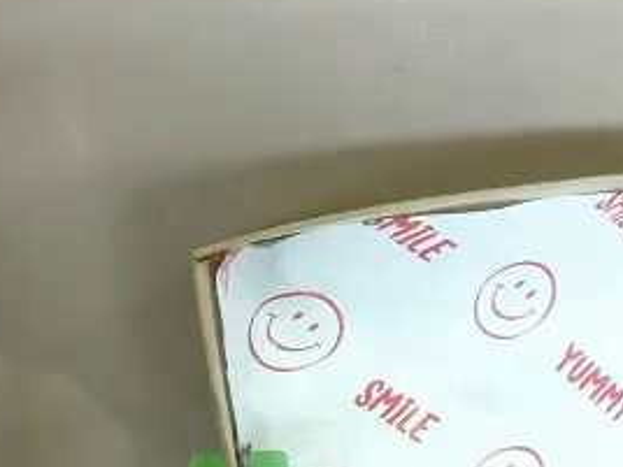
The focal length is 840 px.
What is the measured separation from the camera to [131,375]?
0.161 metres

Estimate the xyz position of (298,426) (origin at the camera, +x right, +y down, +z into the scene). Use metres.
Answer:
(-0.002, 0.038, 0.163)

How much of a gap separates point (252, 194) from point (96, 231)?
3.0 cm

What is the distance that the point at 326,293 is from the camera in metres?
0.155

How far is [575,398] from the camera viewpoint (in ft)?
0.564

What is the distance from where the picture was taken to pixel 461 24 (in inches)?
5.88

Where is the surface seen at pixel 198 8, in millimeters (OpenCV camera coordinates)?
(-19, -39, 142)

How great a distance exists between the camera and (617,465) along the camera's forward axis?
181 mm

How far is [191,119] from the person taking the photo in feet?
0.485

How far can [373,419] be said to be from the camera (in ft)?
0.542

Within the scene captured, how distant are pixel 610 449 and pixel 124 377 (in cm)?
10.8

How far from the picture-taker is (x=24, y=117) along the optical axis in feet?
0.469

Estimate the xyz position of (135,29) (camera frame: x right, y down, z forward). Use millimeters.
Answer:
(-30, -36, 141)

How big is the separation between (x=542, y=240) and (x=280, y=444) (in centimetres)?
6.5

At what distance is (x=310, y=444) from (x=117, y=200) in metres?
0.062

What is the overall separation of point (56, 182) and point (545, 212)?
0.301ft

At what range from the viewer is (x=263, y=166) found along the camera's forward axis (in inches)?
5.99
